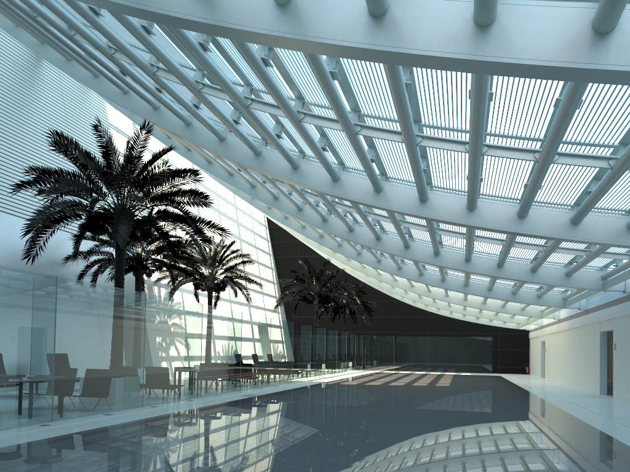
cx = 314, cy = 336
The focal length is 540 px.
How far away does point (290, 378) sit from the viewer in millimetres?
23044

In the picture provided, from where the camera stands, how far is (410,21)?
190 inches

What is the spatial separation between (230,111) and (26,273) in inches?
196

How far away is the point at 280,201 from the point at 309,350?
9505mm

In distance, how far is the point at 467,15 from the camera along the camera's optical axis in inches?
185

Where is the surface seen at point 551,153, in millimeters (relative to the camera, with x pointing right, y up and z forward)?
(3107, 2390, 7045)

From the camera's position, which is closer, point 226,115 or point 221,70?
point 221,70

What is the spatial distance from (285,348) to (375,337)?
759 inches

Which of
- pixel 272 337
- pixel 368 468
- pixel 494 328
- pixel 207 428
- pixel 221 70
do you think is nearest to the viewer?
pixel 368 468

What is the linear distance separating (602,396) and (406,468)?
14997mm

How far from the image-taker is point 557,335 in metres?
28.0

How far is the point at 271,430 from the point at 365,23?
650cm

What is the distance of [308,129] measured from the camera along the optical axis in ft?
29.4

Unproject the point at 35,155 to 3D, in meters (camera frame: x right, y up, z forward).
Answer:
(-10.08, 6.53, 19.38)

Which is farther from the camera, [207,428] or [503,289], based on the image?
[503,289]

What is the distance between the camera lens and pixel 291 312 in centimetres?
4404

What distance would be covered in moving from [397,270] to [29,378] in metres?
16.7

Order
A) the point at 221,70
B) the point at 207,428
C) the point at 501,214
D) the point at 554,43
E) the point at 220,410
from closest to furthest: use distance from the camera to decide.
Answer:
the point at 554,43 → the point at 221,70 → the point at 207,428 → the point at 501,214 → the point at 220,410

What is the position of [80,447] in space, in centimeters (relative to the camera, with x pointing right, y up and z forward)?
(-327, -156, 747)

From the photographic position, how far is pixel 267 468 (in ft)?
21.0

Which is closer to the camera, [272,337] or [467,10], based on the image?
[467,10]

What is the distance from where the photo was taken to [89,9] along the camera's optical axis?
764cm

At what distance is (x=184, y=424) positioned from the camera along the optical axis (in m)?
9.91
